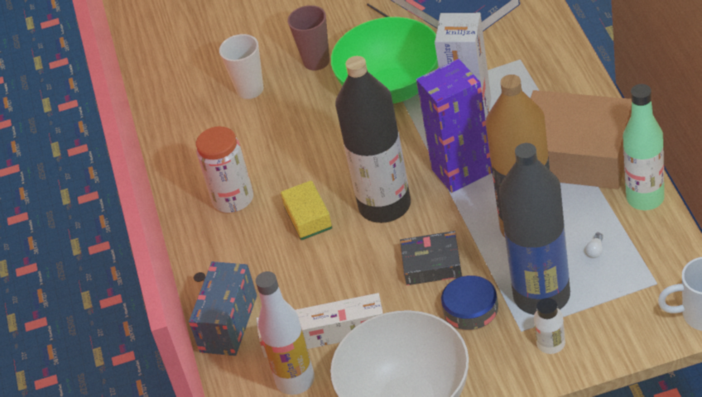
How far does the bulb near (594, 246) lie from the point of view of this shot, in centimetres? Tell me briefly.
258 centimetres, roughly.

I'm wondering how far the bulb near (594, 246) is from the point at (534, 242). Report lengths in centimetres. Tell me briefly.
About 20 centimetres apart.

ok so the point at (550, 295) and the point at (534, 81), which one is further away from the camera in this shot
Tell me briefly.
The point at (534, 81) is farther.

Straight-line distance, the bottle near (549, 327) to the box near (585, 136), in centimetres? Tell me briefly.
That's roughly 38 centimetres.

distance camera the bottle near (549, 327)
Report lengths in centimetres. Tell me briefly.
I'd estimate 244 centimetres.

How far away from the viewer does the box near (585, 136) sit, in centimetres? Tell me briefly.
267 centimetres.

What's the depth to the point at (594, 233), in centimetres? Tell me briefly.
About 263 centimetres from the camera.

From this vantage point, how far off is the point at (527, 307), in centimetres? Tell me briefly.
It's about 253 centimetres away.

